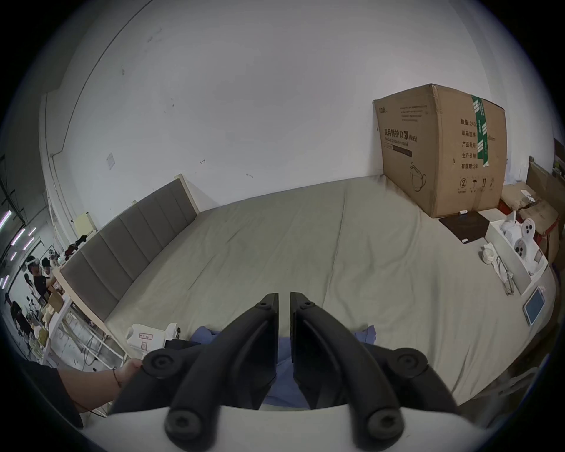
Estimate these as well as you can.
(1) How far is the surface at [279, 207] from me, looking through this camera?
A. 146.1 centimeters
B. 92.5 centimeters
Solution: B
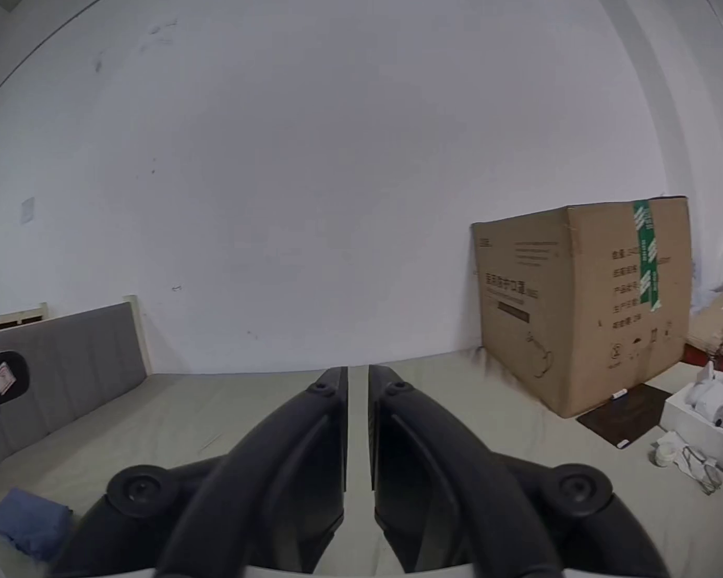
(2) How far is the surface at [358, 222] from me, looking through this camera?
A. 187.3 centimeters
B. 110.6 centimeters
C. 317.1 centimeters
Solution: B
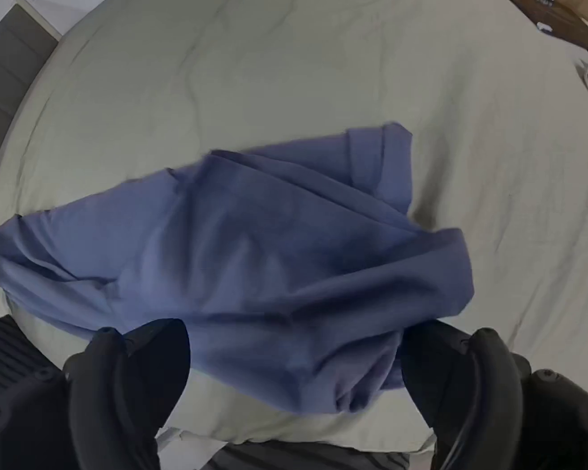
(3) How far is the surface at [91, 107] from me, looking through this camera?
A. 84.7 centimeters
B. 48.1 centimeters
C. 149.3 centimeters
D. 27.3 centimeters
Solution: D
